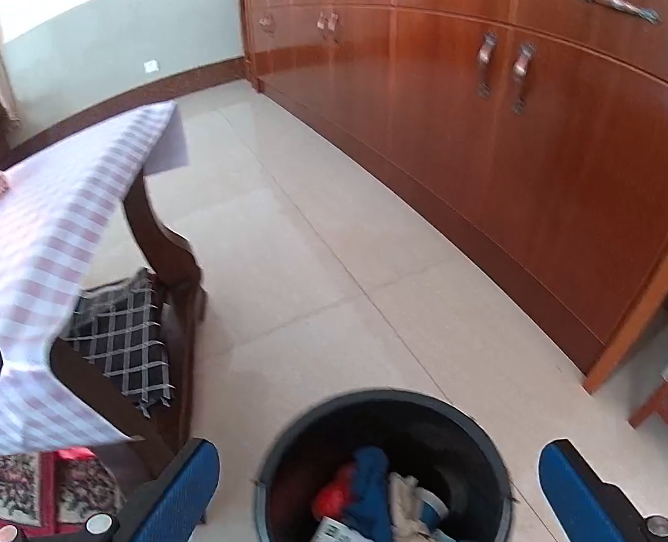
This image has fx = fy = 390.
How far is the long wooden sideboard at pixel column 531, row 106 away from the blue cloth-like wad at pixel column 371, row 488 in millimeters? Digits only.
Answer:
635
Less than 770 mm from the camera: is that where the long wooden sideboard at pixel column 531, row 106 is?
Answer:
yes
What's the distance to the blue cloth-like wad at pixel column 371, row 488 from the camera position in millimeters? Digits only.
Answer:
388
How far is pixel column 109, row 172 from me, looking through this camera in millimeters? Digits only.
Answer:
402
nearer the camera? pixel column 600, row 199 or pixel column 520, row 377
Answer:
pixel column 600, row 199
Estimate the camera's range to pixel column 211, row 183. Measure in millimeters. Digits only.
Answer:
1294
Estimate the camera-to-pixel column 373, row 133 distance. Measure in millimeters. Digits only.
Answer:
1109
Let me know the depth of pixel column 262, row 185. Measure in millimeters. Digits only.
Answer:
1241
